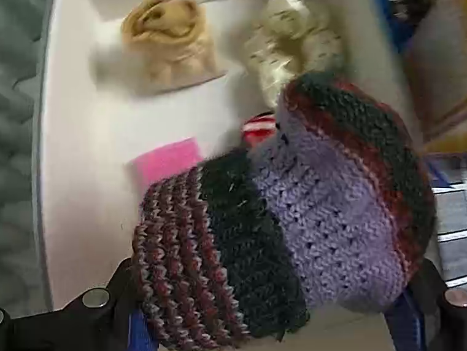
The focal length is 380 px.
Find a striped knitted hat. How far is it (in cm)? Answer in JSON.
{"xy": [321, 215], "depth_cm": 7.5}
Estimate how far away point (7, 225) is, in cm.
71.5
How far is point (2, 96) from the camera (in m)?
0.681
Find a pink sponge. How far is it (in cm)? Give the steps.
Position in the image: (174, 157)
Endpoints: (138, 175), (197, 145)
Size in the image = √((197 − 138)² + (175 − 145)²) = 66 px
Physical size ≈ 4.7 cm
Distance = focal length × physical size / size in the image = 380 × 4.7 / 66 = 27.1 cm
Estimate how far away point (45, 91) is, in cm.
18.6
